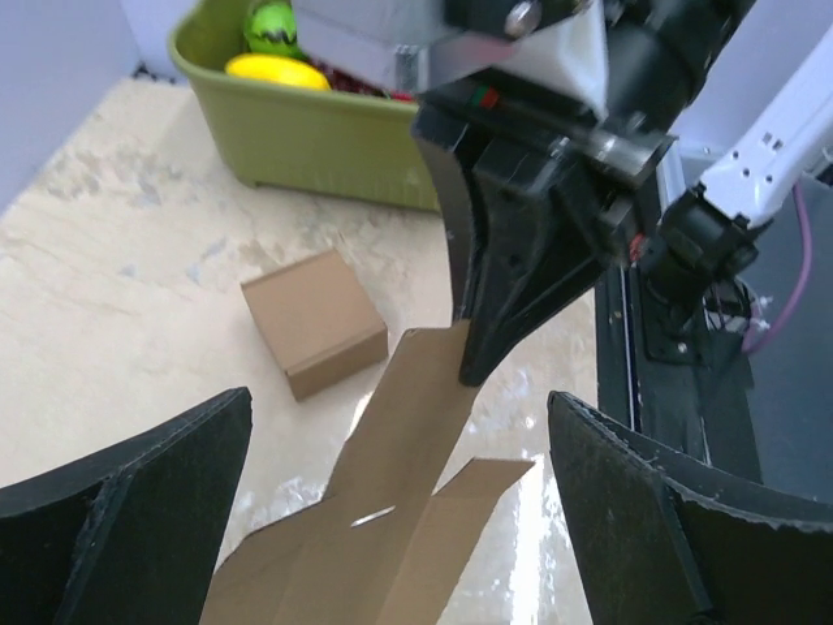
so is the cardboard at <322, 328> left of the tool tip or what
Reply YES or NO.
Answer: YES
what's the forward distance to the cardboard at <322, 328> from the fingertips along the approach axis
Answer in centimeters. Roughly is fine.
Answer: 22 centimeters
